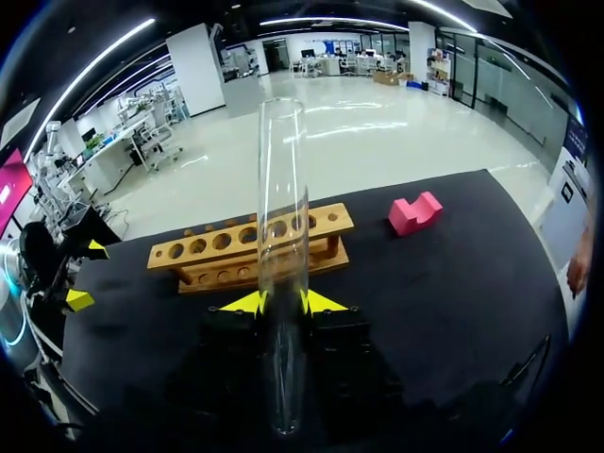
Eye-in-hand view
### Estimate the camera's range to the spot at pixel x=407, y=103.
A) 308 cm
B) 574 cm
A) 308 cm

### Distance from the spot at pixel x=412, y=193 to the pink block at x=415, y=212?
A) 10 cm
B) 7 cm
A) 10 cm

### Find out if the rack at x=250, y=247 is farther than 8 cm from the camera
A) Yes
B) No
A) Yes

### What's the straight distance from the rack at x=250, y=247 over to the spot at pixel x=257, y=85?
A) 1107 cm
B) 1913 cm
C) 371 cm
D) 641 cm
C) 371 cm

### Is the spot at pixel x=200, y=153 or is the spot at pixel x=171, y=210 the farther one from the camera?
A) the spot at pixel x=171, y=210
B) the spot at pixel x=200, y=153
B) the spot at pixel x=200, y=153

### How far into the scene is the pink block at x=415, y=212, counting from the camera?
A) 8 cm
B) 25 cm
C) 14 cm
B) 25 cm

